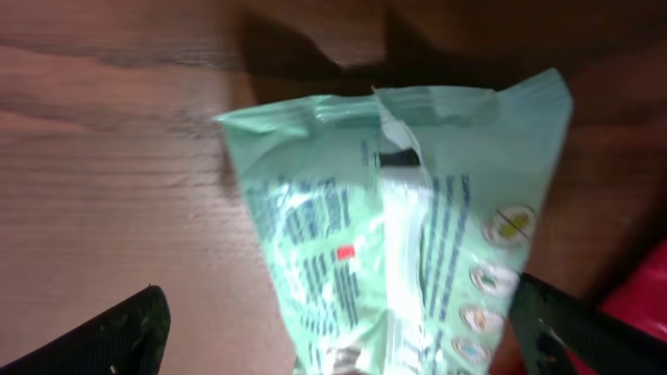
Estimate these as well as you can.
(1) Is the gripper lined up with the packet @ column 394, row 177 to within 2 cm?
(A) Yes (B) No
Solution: B
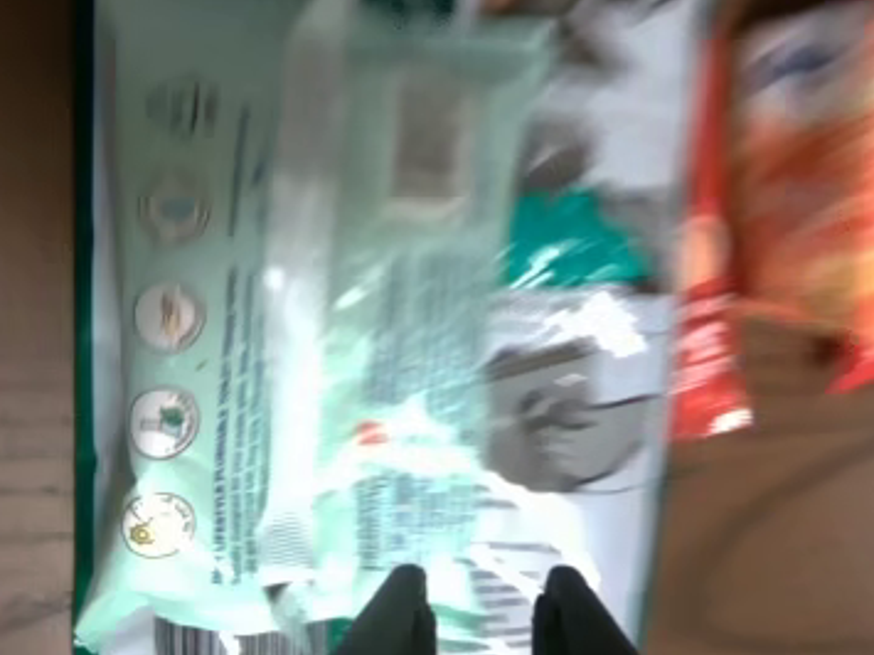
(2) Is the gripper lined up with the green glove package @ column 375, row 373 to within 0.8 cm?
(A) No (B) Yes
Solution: A
